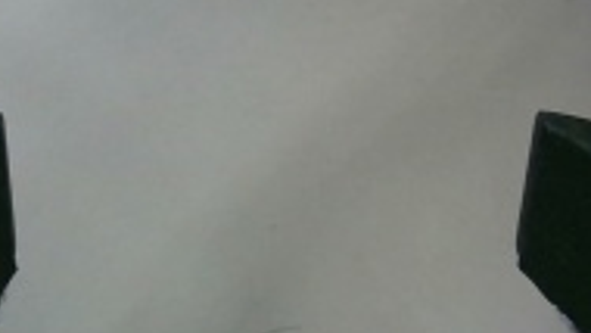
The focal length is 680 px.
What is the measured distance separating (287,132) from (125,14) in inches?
2.90

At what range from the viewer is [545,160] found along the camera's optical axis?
0.10 meters

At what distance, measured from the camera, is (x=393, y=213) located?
0.657 ft

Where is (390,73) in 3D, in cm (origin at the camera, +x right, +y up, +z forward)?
(3.2, 3.3, 23.6)

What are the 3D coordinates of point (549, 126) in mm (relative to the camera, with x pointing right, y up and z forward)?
(33, 6, 94)

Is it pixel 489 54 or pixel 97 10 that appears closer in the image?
pixel 97 10

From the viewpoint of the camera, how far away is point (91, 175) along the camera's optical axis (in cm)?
18.8

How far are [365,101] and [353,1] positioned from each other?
0.169 ft

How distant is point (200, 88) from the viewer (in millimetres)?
216

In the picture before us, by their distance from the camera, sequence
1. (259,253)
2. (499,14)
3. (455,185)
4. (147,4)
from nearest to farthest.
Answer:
1. (259,253)
2. (455,185)
3. (147,4)
4. (499,14)

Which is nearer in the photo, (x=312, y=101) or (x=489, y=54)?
(x=312, y=101)

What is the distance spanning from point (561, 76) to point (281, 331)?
0.479ft

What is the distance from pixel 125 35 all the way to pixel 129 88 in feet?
0.08

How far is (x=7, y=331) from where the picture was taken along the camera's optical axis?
0.16 m

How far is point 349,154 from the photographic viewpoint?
0.21 m

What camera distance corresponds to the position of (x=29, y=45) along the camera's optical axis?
21.3 centimetres

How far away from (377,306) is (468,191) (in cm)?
5.1

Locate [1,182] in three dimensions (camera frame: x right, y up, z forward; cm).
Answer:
(-3.5, -0.2, 7.7)

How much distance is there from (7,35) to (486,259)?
16.4 centimetres

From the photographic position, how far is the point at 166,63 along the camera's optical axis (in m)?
0.22

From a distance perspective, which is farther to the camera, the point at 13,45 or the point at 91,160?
the point at 13,45

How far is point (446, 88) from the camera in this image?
237mm

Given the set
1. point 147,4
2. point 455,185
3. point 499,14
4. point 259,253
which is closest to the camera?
point 259,253
